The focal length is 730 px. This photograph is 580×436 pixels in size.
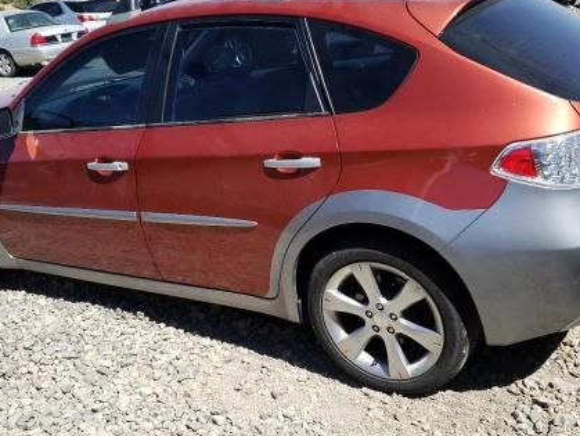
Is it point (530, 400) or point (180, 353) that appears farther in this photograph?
point (180, 353)

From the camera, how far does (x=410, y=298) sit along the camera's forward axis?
115 inches

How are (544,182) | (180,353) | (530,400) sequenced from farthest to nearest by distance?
1. (180,353)
2. (530,400)
3. (544,182)

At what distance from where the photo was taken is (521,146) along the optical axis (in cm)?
260

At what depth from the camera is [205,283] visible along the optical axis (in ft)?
11.6

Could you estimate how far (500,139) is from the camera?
2615mm

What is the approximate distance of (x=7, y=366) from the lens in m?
3.77

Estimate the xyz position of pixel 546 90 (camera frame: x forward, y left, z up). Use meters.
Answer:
(2.68, -0.94, 0.47)

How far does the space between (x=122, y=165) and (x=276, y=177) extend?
0.89m

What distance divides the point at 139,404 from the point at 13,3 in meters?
49.8

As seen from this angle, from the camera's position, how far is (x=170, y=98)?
341cm

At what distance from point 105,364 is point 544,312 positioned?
214 centimetres

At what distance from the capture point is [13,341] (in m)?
4.01

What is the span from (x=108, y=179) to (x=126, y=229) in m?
0.27

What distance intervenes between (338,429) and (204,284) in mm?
978

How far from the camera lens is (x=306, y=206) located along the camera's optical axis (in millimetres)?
2997

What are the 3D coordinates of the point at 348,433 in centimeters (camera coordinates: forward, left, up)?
(300, -24, -88)

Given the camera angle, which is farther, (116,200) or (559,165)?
(116,200)

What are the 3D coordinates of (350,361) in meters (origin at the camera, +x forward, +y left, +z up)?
(3.21, -0.27, -0.63)

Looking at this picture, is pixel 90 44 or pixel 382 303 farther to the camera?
pixel 90 44

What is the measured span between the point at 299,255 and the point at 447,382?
0.83m

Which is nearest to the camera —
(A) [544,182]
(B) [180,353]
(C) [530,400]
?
(A) [544,182]

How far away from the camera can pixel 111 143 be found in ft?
11.7
